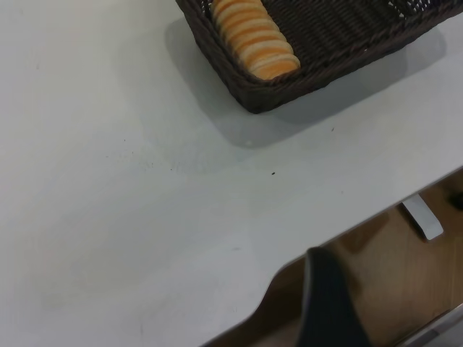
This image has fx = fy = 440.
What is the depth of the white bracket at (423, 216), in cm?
143.6
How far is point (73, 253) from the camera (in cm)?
42.5
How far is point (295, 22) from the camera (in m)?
0.542
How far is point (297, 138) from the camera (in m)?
0.487
